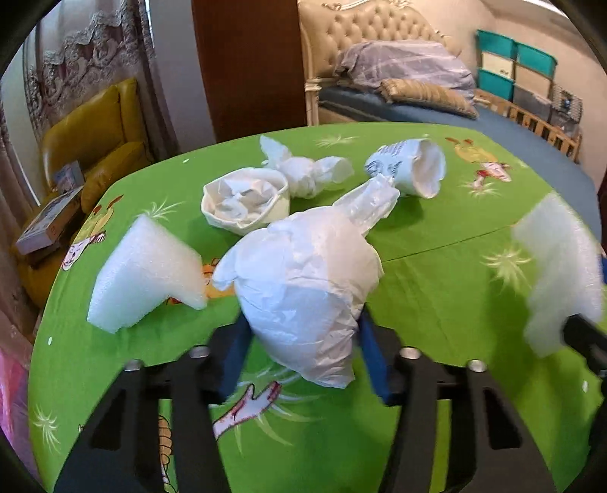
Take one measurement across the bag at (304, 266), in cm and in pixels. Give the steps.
True size ≈ 6.3 cm
Opposite edges: (233, 247), (375, 286)
Size in pixels = √((375 − 233)² + (286 − 247)²) = 147 px
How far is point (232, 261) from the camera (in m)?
0.089
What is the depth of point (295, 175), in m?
0.182
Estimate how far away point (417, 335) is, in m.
0.118
